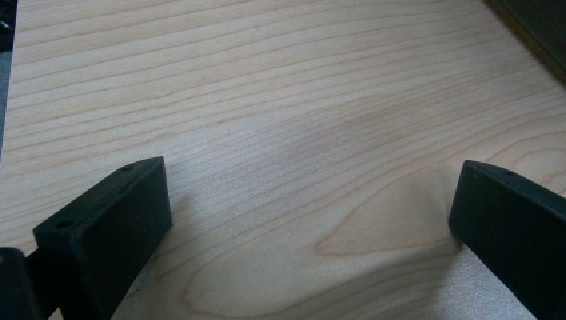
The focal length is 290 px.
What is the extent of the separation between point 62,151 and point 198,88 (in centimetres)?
5.7

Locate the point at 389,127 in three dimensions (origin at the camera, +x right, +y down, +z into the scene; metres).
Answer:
(0.043, -0.013, 0.117)

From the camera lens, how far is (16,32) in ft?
0.442

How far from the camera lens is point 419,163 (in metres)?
0.111

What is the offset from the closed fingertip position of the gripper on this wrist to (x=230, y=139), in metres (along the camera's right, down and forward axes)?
(-0.030, -0.016, 0.000)

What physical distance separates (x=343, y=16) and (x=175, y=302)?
0.458 feet

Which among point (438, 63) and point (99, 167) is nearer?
point (99, 167)

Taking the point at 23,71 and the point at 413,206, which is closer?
the point at 413,206

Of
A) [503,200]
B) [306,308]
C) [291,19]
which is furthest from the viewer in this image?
[291,19]

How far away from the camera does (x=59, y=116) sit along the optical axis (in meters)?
0.117

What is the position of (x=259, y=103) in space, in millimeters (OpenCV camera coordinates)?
(-10, -24, 121)

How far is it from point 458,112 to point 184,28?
0.128m

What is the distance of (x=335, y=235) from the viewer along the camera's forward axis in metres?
0.100

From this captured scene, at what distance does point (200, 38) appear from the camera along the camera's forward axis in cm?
13.5

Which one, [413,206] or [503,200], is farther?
[413,206]

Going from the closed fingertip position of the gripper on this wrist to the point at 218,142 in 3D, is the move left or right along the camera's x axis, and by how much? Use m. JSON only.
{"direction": "left", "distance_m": 0.035}

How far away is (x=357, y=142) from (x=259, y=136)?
0.038m

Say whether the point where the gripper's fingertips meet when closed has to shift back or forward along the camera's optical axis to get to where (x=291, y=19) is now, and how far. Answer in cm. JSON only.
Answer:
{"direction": "forward", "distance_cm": 2.5}

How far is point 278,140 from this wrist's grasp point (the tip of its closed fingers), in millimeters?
19

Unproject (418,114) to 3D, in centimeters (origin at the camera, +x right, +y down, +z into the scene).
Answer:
(5.6, -1.9, 11.9)

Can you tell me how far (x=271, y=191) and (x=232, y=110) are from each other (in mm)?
38

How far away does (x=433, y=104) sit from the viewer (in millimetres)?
121

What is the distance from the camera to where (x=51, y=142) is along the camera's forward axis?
0.112m

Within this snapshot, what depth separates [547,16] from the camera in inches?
5.45

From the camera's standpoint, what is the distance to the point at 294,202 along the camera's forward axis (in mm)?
104

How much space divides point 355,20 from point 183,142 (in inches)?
3.87

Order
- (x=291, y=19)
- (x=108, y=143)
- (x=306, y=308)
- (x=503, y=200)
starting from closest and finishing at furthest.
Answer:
(x=503, y=200) < (x=306, y=308) < (x=108, y=143) < (x=291, y=19)
